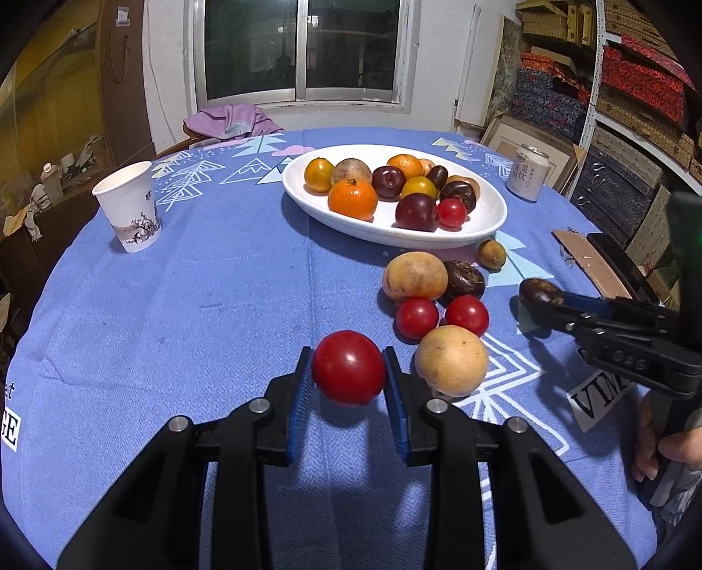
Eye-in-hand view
From the camera's viewpoint, the farther of the point at [212, 190] and the point at [538, 393] is the point at [212, 190].
From where the picture was taken, the point at [542, 325] is about 15.8 cm away.
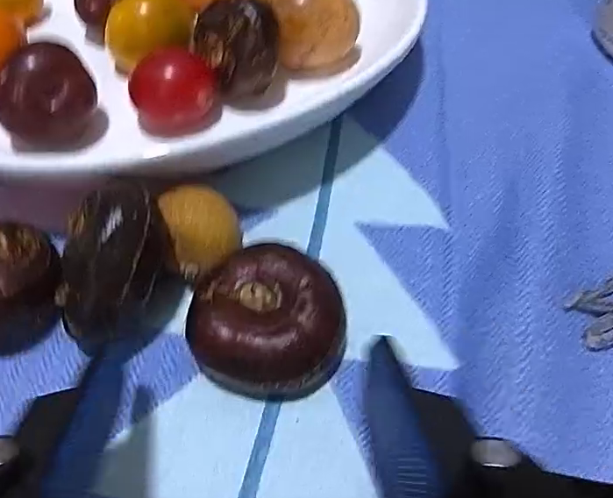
From the camera's viewpoint, the farther of the point at [16, 7] and the point at [332, 376] is the point at [16, 7].
From where the picture was taken, the point at [368, 195] is about 18.8 cm away.
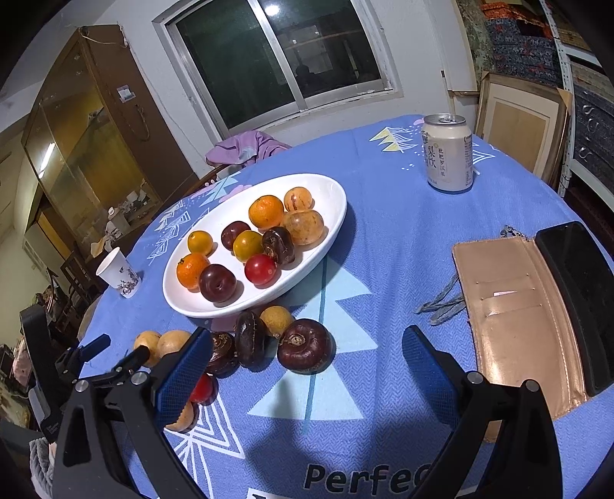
From the camera's viewpoint, the farther of the point at [328, 270] and the point at [225, 66] is the point at [225, 66].
From where the picture was taken, the point at [236, 428] is about 14.6 cm away.
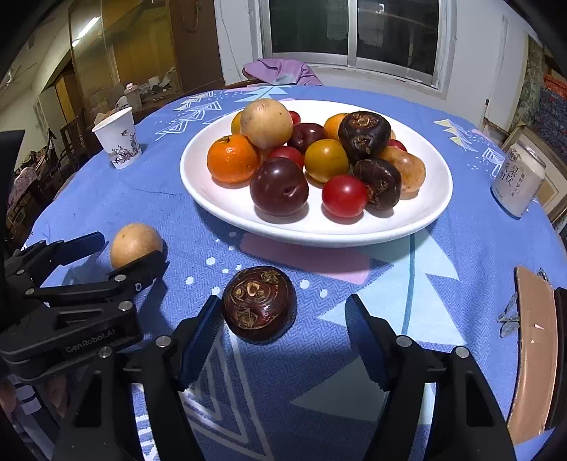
From the camera's viewpoint, the farther of the point at [355, 216] and the point at [455, 183] is the point at [455, 183].
From where the picture was taken, the point at [265, 103] is about 14.6 cm away.
